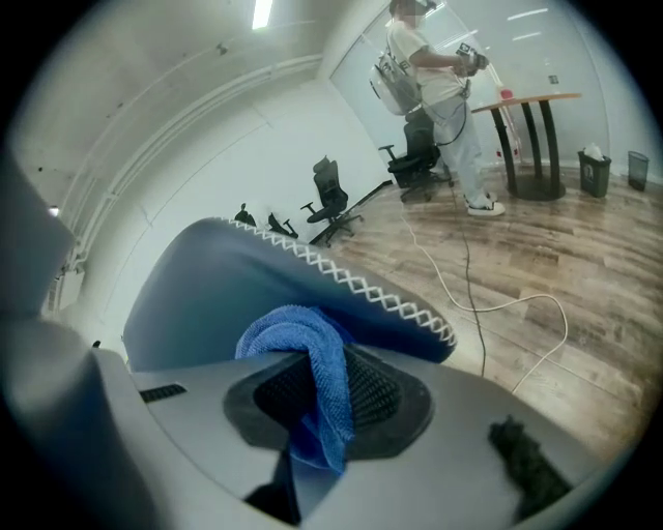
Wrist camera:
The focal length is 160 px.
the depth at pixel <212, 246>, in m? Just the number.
0.113
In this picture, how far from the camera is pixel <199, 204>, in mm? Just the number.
1764
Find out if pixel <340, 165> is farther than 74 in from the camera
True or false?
True
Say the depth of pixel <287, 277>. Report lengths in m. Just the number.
0.102
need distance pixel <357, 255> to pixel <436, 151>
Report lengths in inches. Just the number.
60.8
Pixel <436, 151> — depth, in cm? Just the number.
135.9
